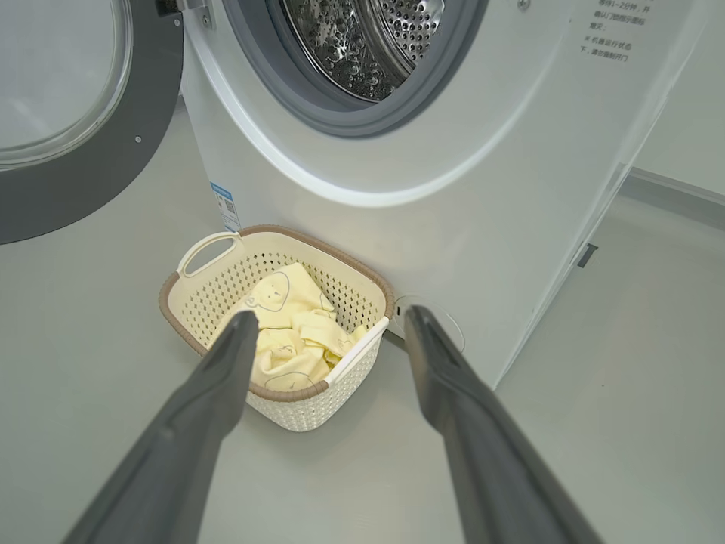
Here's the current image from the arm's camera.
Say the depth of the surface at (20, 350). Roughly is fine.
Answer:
about 56cm
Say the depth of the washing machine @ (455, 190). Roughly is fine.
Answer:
about 36cm
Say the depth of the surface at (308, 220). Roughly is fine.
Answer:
about 54cm
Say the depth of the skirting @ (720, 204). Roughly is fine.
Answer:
about 78cm
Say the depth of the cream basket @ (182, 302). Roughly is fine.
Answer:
about 50cm
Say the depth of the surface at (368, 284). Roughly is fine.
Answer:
about 51cm
